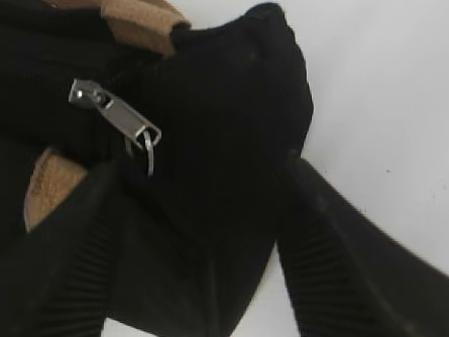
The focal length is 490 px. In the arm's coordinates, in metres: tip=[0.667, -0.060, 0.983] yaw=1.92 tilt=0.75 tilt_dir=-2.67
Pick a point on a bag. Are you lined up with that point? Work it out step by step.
Bag: at (83, 207)
Going straight down, the gripper lands at: (232, 238)
Error right in the picture ≈ -0.019 m
Error up in the picture ≈ -0.004 m
Picture right, in the arm's axes = (cos(yaw), sin(yaw)) = (cos(1.92), sin(1.92)) = (-0.342, 0.940)
Picture up, in the arm's axes = (-sin(yaw), cos(yaw)) = (-0.940, -0.342)
Move = error right × picture right + error up × picture up = -0.019 × (-0.342, 0.940) + (-0.004) × (-0.940, -0.342) = (0.010, -0.016) m
New position = tip + move = (0.667, -0.060) + (0.010, -0.016) = (0.677, -0.076) m
Distance to move = √(0.010² + (-0.016)²) = 0.019 m
Lined up (within 0.02 m)? 0.019 < 0.02, so yes
